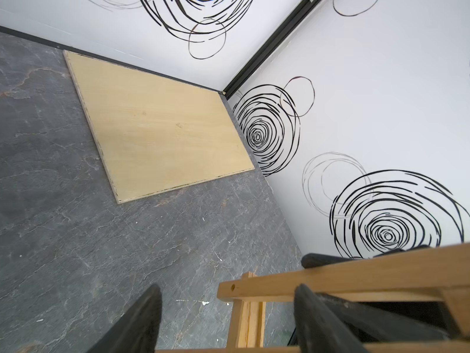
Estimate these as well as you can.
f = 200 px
Relative to the jaws, the side-to-side position of the plywood board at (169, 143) is 136 millimetres to the left.
The plywood board has a depth from the camera of 452 millimetres.
